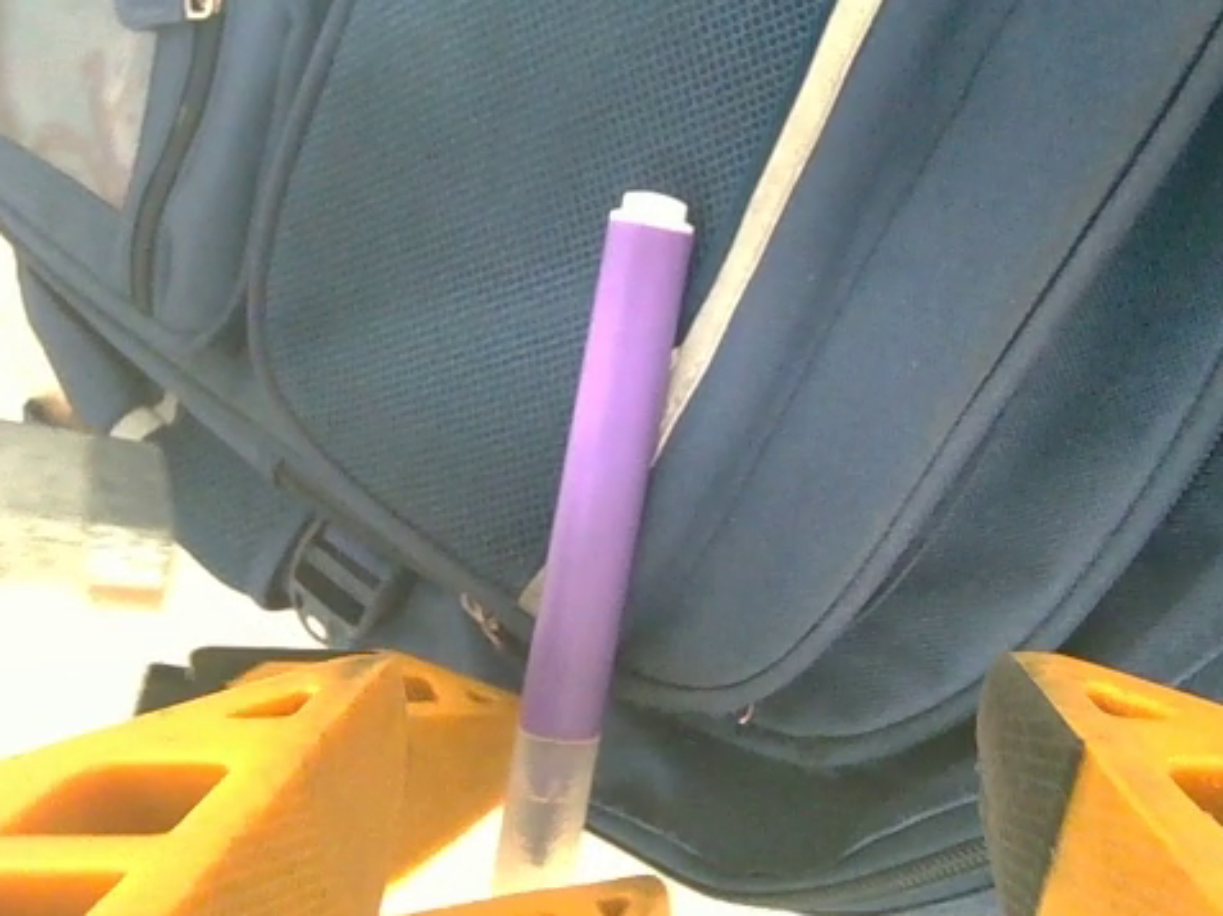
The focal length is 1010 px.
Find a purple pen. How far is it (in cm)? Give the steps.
Location: (593, 501)
Opposite edges: (550, 538), (631, 553)
Size in the image = √((631 - 550)² + (553 - 538)²) = 82 px
Real size ≈ 1.5 cm
Depth = focal length × real size / size in the image = 1010 × 1.5 / 82 = 18.5 cm
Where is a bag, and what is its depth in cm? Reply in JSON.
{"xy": [1034, 114], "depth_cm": 15.0}
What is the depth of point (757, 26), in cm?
16.8
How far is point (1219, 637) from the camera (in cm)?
14.0
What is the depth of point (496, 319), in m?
0.20
